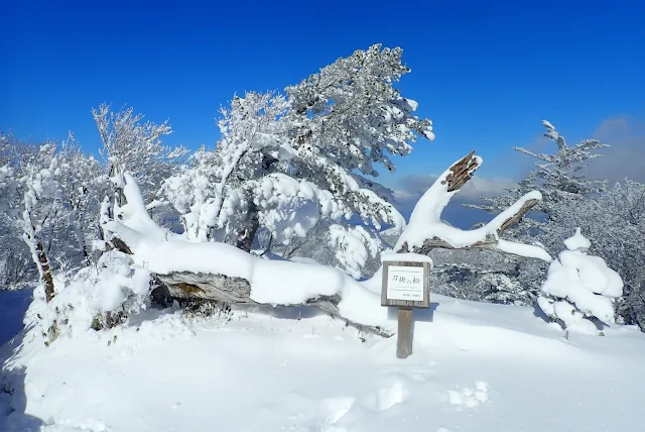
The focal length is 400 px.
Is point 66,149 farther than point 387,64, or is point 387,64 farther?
point 66,149

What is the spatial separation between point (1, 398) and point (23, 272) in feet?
51.4

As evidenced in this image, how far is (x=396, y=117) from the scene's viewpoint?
11516mm

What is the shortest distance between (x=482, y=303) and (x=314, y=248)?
22.6 ft

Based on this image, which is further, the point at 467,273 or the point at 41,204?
the point at 467,273

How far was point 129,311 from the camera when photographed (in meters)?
6.59

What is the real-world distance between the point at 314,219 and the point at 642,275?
402 inches

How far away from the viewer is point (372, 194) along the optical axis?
11.4m

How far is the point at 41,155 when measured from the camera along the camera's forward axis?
16234mm

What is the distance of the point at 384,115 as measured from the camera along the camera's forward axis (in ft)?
36.8

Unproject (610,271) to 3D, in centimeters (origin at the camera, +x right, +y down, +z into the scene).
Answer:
(508, 97, 700)

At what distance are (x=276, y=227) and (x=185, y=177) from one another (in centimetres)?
259

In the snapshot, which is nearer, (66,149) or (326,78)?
(326,78)

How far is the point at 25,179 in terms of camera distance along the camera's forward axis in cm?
964

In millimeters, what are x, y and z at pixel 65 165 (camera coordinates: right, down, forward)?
(-7350, -1453, 11305)

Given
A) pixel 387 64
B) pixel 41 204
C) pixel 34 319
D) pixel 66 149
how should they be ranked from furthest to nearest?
1. pixel 66 149
2. pixel 387 64
3. pixel 41 204
4. pixel 34 319

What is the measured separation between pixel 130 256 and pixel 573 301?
777 cm

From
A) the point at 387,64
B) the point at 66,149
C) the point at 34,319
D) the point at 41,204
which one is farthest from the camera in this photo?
the point at 66,149

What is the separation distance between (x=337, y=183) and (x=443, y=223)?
4.05 meters

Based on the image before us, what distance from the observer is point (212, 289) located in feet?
22.9

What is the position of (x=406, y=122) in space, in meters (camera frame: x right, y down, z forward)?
(2.55, -2.83, 12.01)

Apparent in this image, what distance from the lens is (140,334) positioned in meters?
6.48

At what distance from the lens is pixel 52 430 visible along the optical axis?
4871 millimetres
